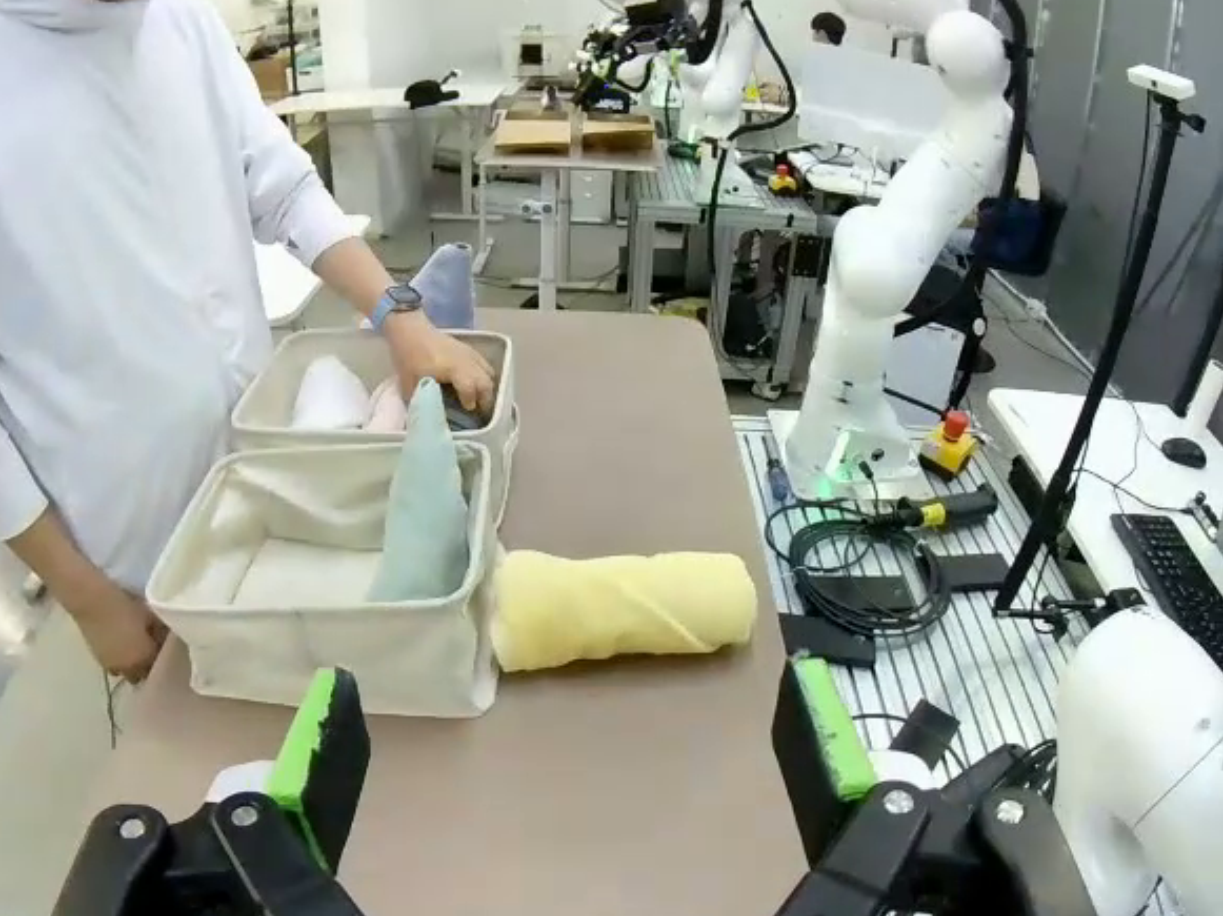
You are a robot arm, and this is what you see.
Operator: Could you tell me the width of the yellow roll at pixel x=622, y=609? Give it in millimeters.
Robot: roughly 86mm
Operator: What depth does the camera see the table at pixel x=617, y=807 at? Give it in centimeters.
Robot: roughly 55.5cm
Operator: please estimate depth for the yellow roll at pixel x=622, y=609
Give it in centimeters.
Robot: roughly 63.1cm
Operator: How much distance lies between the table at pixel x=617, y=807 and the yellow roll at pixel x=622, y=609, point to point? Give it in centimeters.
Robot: roughly 16.5cm
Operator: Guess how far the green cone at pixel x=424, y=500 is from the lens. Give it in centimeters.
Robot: roughly 63.5cm
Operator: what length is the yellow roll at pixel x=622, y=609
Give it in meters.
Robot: roughly 0.227m
